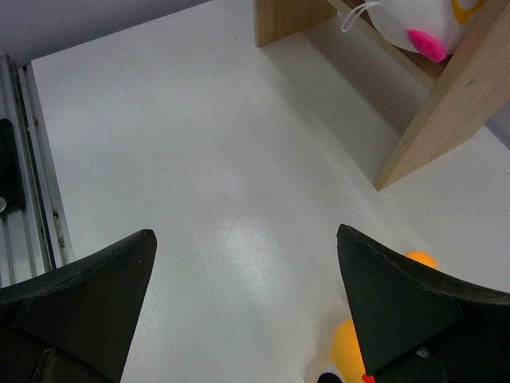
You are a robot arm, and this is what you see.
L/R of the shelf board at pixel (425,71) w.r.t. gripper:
Right
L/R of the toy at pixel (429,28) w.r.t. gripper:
Right
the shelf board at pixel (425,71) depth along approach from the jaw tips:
20.9 cm
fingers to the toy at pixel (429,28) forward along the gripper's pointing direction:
20.2 cm
